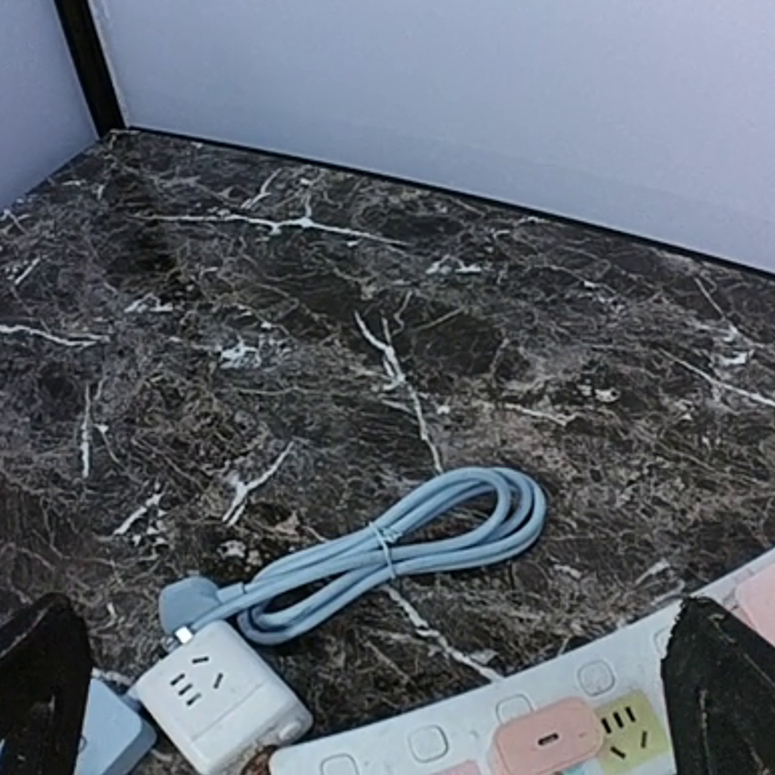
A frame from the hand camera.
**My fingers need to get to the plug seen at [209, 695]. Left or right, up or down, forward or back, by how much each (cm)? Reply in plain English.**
About 7.4 cm to the left, 18.4 cm down and 9.9 cm forward.

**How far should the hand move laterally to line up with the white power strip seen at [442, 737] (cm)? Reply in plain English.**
Maybe 2.9 cm to the right.

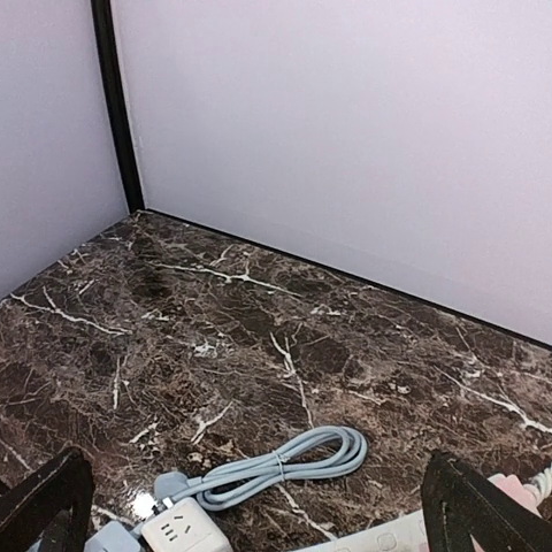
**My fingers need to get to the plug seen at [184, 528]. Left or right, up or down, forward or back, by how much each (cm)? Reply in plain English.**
About 6.1 cm to the left, 22.1 cm down and 9.9 cm forward.

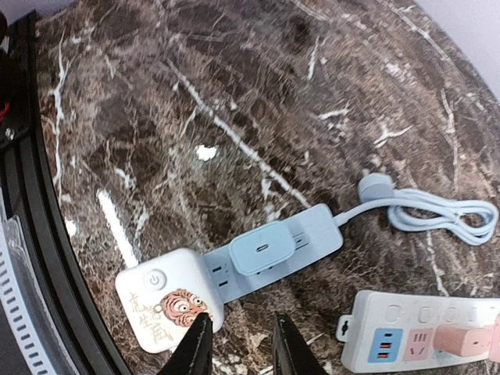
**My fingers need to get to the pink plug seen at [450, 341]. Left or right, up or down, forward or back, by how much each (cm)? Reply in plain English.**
About 19.7 cm to the right, 11.8 cm down and 3.1 cm forward.

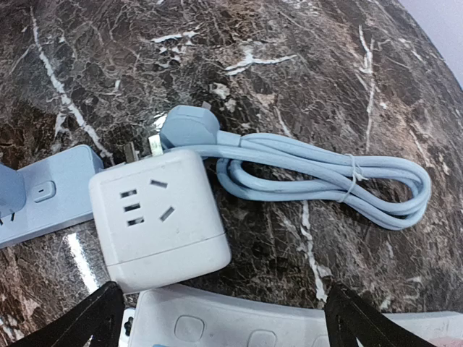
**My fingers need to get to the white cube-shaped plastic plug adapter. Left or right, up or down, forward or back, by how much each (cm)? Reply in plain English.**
About 2.7 cm to the left, 2.1 cm up and 1.8 cm forward.

